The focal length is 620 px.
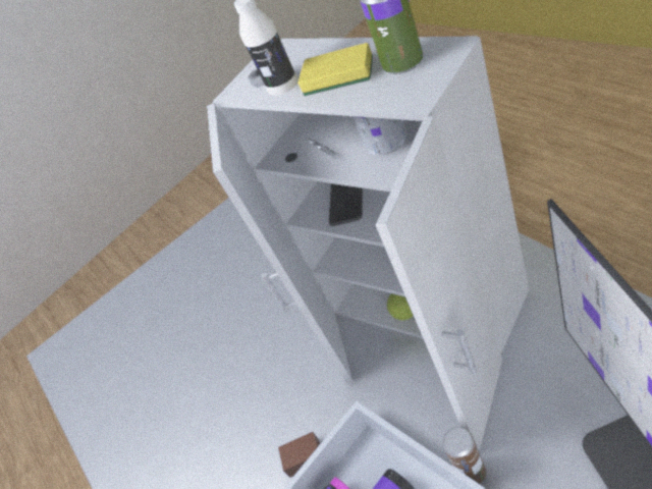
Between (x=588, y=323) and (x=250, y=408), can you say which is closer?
(x=588, y=323)

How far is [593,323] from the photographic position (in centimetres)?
97.1

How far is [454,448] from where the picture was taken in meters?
1.02

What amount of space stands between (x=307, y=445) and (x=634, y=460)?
1.964 ft

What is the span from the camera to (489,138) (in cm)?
101.9

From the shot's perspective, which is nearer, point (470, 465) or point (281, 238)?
point (470, 465)

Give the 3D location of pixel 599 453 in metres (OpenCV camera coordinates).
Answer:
(0.473, 0.362, 1.049)

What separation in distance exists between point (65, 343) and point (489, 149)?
1320mm

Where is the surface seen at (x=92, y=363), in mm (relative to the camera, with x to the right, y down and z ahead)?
(-620, 315, 1674)

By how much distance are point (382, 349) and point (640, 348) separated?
63.3 centimetres

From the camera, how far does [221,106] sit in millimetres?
1076

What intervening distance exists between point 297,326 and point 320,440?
314 mm

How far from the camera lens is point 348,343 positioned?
141.5 centimetres

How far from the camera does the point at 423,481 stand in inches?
44.71

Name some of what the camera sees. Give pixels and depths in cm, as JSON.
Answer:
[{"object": "block", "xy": [297, 452], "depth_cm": 123.3}, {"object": "can", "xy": [465, 453], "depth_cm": 101.0}, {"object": "sponge", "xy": [336, 69], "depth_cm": 95.4}, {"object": "bottle", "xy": [266, 49], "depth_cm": 96.0}]

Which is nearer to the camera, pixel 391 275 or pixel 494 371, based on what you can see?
pixel 494 371

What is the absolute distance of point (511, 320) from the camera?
1.28m

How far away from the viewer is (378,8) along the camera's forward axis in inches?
33.76
